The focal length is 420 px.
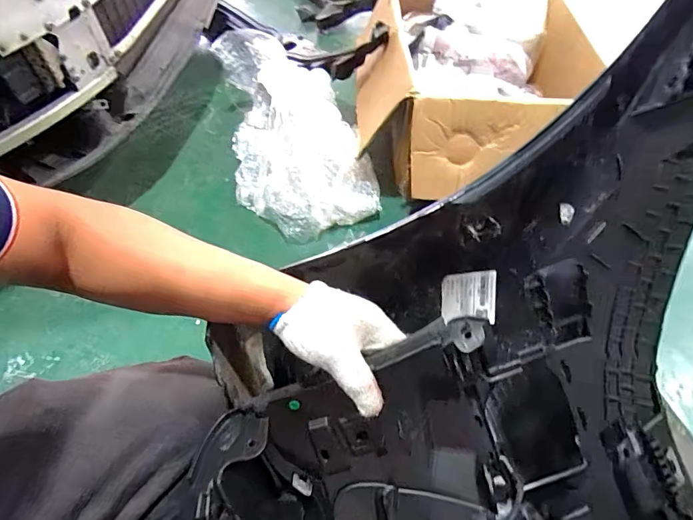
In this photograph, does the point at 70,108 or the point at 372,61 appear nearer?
the point at 70,108

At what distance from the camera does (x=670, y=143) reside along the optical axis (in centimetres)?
38.4

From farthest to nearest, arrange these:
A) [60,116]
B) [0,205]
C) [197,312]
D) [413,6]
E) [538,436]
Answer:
[413,6]
[60,116]
[538,436]
[197,312]
[0,205]

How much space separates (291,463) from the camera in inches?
17.07

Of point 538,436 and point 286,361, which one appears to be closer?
point 286,361

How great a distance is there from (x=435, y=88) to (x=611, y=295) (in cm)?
83.2

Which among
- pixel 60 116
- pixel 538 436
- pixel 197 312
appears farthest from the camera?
pixel 60 116

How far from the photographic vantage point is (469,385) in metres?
0.418

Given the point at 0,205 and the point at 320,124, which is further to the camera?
the point at 320,124

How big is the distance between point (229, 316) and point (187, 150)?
0.970m

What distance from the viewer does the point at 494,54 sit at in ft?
3.547

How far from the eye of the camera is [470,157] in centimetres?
89.8

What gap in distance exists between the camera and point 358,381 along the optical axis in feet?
1.254

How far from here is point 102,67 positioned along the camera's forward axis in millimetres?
940

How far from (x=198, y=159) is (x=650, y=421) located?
3.804ft

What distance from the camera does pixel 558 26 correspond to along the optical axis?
1.197 m

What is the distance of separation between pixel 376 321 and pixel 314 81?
2.956ft

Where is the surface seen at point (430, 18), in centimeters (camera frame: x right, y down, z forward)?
(26.7, -77.1, 133.0)

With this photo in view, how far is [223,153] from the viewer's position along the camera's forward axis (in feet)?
4.051

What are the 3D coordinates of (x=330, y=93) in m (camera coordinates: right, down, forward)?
(-0.044, -0.450, 1.123)

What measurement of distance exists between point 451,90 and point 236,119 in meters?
0.676

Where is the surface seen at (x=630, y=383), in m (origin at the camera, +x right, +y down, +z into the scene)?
(0.288, 0.125, 0.422)

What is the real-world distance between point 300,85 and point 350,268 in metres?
0.776
